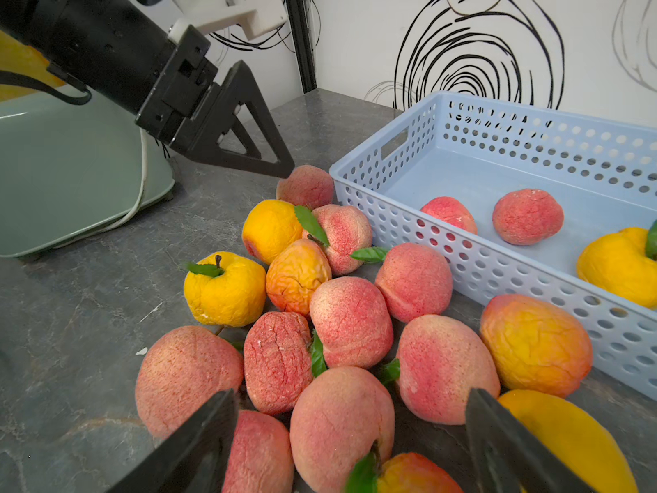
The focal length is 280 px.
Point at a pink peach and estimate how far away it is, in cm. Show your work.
Pixel: (349, 315)
Opposite edges: (318, 334), (387, 311)
Span in pixels = sqrt((387 - 318)^2 + (334 - 311)^2) = 73 px
Real span: about 5.4 cm
Depth = focal length * real span / span in pixels = 280 * 5.4 / 73 = 20.7 cm
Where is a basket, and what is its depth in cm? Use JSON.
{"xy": [467, 148], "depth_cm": 43.4}
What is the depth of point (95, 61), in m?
0.162
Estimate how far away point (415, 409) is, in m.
0.177
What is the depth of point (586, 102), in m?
0.415
